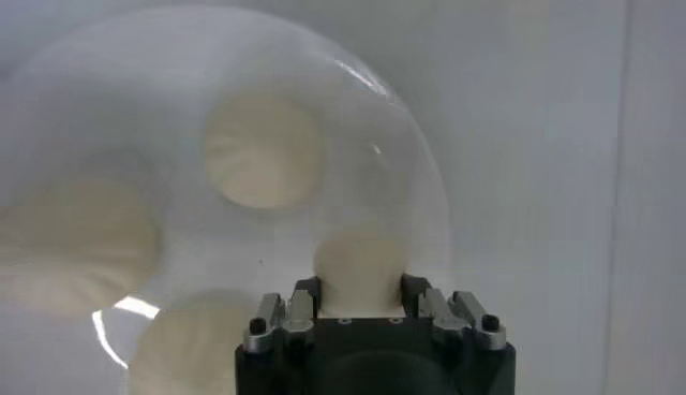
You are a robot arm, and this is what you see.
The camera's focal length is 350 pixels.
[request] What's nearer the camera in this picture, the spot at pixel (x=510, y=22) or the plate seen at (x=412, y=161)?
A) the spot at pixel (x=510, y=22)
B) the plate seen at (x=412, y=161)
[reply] B)
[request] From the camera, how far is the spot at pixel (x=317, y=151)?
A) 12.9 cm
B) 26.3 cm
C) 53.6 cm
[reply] B)
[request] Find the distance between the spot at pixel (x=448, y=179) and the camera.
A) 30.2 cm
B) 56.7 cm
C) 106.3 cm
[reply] A)
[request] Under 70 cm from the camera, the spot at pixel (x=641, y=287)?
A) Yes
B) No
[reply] A)
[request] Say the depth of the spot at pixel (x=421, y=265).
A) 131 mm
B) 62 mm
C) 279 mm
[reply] C)
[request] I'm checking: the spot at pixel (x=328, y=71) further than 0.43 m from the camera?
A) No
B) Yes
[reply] A)
